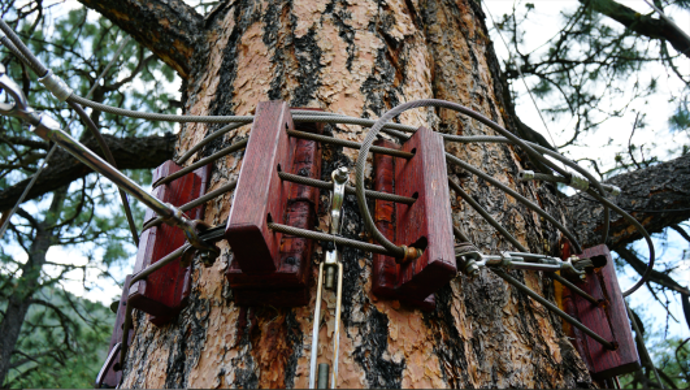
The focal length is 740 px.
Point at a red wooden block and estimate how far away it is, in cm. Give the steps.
Location: (289, 245)
Edge pixels: (268, 303), (319, 124)
Apparent span = sqrt((319 - 268)^2 + (303 - 124)^2) = 186 px
Physical span ≈ 27.3 cm
Depth = focal length * physical span / apparent span = 740 * 27.3 / 186 = 108.6 cm
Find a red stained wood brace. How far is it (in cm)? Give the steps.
Location: (278, 200)
Edge pixels: (263, 304), (281, 102)
Apparent span = sqrt((281 - 263)^2 + (304 - 102)^2) = 203 px
Physical span ≈ 29.3 cm
Depth = focal length * physical span / apparent span = 740 * 29.3 / 203 = 106.8 cm
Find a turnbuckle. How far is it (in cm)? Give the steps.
Location: (516, 261)
Edge pixels: (455, 255), (587, 263)
Apparent span = sqrt((587 - 455)^2 + (263 - 255)^2) = 132 px
Physical span ≈ 22.3 cm
Depth = focal length * physical span / apparent span = 740 * 22.3 / 132 = 125.0 cm
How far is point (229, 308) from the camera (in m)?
1.122
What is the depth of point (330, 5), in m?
1.525
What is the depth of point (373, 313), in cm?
109.2
